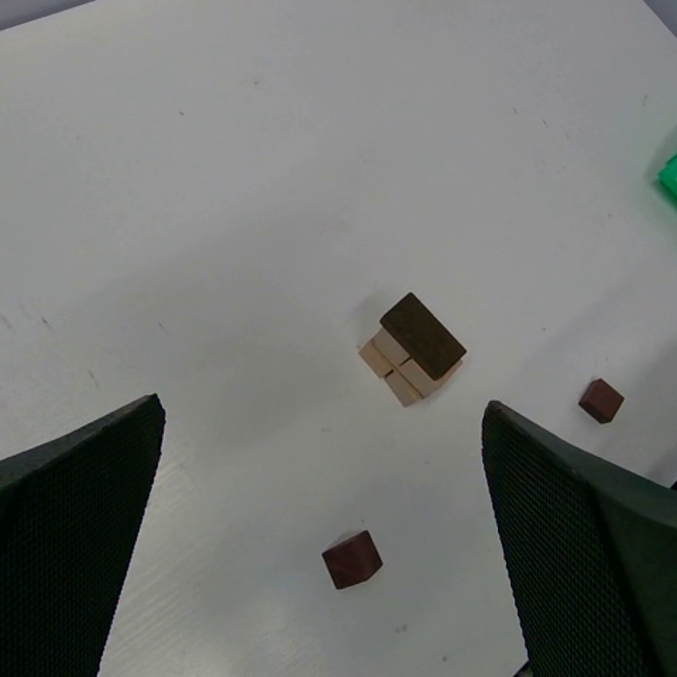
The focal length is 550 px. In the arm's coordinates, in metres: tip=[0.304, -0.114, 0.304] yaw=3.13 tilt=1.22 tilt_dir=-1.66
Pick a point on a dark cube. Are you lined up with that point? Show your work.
Dark cube: pixel (353, 560)
Spot straight below the gripper: (256, 488)
Error right in the picture ~ 0.075 m
Error up in the picture ~ -0.050 m
Picture right, in the arm's axes = (cos(yaw), sin(yaw)) = (cos(3.13), sin(3.13)) = (-1.000, 0.012)
Picture up, in the arm's axes = (-sin(yaw), cos(yaw)) = (-0.012, -1.000)
Move = error right * picture right + error up * picture up = 0.075 * (-1.000, 0.012) + (-0.050) * (-0.012, -1.000) = (-0.074, 0.051) m
Goal = tip + move = (0.304, -0.114) + (-0.074, 0.051) = (0.230, -0.063) m
Length of the move = sqrt((-0.074)**2 + 0.051**2) = 0.090 m
Lined up (within 0.02 m)? 0.090 >= 0.02, so no
